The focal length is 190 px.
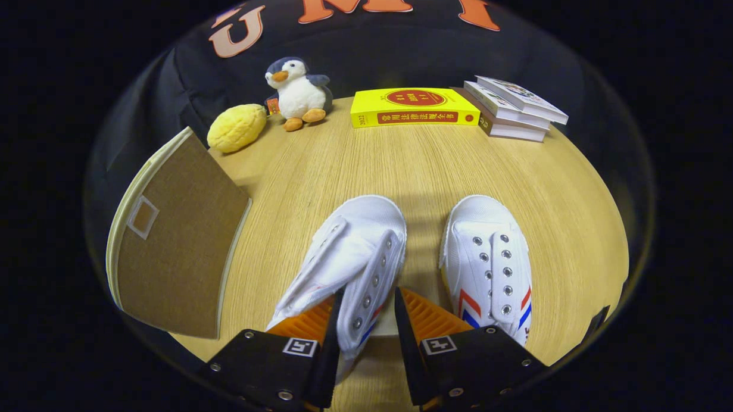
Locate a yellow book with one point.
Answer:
[414,107]

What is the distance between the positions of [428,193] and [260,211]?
0.803ft

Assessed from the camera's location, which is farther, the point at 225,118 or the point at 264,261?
the point at 225,118

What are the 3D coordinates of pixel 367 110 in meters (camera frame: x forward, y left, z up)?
(0.340, -0.001, 0.214)

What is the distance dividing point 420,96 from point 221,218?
46.5 cm

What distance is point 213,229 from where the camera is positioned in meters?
0.191

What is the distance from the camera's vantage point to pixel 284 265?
8.17 inches

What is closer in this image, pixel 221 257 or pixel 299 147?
pixel 221 257

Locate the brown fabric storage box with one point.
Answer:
(176, 246)

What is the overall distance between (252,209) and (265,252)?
97 mm

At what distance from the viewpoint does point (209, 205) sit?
188 mm

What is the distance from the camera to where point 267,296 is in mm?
182

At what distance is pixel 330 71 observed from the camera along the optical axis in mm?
498

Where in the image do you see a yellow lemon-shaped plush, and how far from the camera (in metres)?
(237, 128), 0.351 metres

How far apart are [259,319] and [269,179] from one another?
257 millimetres

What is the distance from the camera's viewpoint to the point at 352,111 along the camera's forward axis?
0.346m

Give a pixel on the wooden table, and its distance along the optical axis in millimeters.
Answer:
[432, 169], 269 millimeters

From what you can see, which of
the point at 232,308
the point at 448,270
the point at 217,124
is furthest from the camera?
the point at 217,124

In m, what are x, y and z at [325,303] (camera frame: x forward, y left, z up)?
(0.112, 0.027, -0.073)

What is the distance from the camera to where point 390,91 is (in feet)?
1.329

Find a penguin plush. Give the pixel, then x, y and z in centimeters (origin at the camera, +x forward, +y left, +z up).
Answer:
[297, 93], at (35.0, 15.4, 29.2)

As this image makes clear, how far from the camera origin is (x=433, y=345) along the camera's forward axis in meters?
0.058
